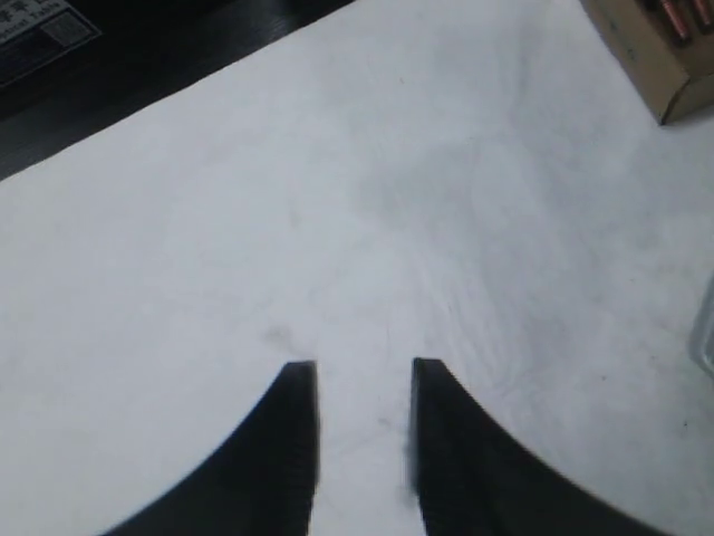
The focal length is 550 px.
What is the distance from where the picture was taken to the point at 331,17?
0.41 meters

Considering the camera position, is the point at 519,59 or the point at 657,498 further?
the point at 519,59

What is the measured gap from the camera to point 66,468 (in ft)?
1.25

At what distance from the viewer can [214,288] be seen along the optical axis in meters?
0.38

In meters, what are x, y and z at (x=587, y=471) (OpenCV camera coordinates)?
(0.123, 0.122, 0.299)

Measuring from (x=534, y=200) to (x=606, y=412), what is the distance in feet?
0.41

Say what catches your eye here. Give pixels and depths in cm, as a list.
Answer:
- cardboard box (653, 63): 31.4 cm

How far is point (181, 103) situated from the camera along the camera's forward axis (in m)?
0.42

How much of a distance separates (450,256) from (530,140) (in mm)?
89

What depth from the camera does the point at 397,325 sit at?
0.34 metres

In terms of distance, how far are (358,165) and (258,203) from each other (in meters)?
0.08

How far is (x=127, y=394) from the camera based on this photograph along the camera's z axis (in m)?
0.38

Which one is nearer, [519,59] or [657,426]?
[657,426]

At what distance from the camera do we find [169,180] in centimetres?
41.1

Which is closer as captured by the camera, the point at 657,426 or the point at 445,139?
the point at 657,426

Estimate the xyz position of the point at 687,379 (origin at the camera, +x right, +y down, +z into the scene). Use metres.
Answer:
(0.175, 0.072, 0.295)

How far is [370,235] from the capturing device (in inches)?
14.19

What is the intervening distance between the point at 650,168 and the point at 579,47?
90mm
